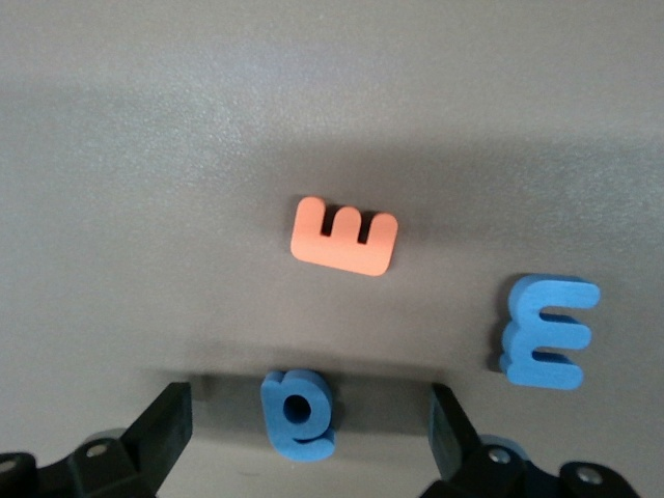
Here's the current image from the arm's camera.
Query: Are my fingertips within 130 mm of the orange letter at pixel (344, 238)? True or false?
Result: true
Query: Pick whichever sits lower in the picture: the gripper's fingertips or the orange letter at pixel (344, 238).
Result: The gripper's fingertips are lower in the picture.
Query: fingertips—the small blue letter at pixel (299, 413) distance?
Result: Close to 1.9 cm.
